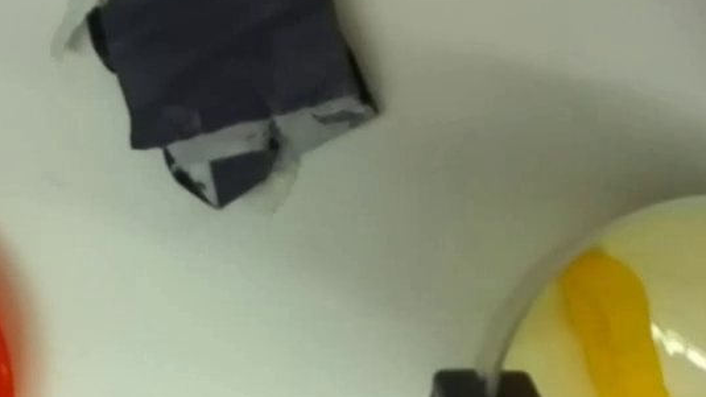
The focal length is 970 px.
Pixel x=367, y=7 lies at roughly 207 millimetres from the camera.
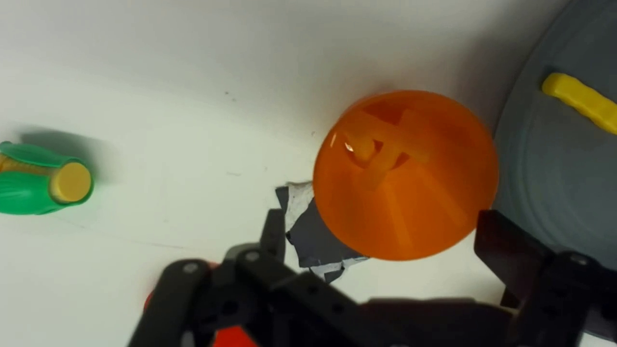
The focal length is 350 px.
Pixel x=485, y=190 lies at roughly 162 millimetres from the camera.
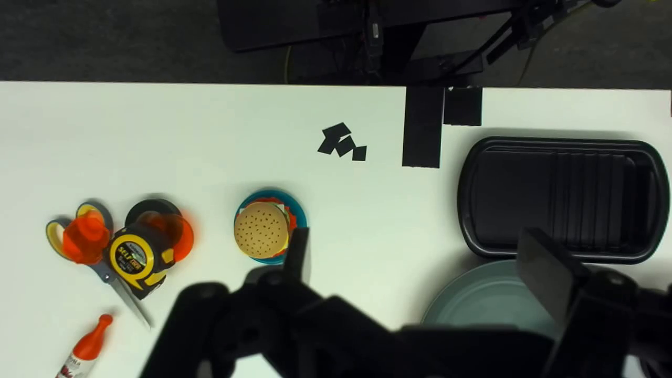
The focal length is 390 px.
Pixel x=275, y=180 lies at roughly 538 millimetres from the camera.
